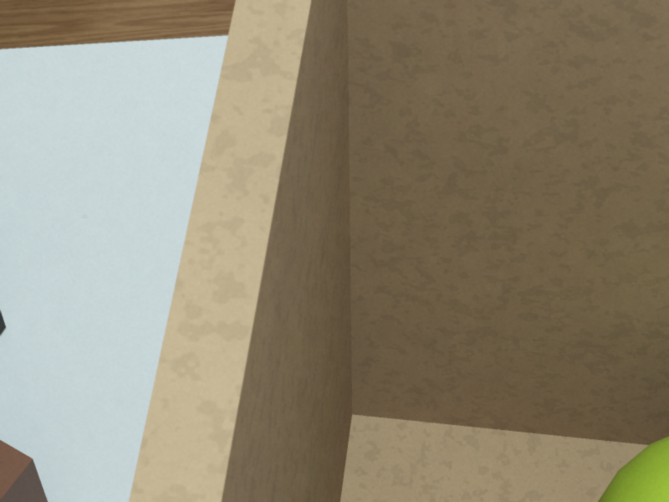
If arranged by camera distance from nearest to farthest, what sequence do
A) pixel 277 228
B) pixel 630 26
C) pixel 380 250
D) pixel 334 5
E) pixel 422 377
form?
pixel 277 228 < pixel 334 5 < pixel 630 26 < pixel 380 250 < pixel 422 377

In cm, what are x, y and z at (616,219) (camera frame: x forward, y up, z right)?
(38.2, 0.7, 6.4)

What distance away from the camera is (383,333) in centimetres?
43.5

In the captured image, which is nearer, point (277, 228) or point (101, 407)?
point (277, 228)

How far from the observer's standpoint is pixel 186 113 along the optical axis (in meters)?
0.539

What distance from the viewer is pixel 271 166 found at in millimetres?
250

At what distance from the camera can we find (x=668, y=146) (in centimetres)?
35.8

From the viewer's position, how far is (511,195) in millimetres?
379

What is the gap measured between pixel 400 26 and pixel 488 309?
0.341 ft

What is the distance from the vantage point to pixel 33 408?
1.570ft

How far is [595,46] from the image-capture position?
1.100ft

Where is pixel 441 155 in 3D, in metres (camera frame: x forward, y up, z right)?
(0.370, 0.021, 0.023)

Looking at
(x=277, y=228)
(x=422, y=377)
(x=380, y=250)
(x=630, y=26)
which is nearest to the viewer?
(x=277, y=228)

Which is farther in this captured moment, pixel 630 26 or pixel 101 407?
pixel 101 407

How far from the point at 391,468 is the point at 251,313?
0.235 m

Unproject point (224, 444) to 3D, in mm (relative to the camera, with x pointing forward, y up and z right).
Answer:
(223, -26, -15)

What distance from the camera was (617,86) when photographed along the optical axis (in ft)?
1.129

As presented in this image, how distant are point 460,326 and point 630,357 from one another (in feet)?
0.146

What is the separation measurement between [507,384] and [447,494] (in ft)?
0.117

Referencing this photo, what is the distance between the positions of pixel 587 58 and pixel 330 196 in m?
0.059

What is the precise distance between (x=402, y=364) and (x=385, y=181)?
80 millimetres

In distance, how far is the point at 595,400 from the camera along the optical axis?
449mm

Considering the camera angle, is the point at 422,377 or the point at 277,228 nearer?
the point at 277,228
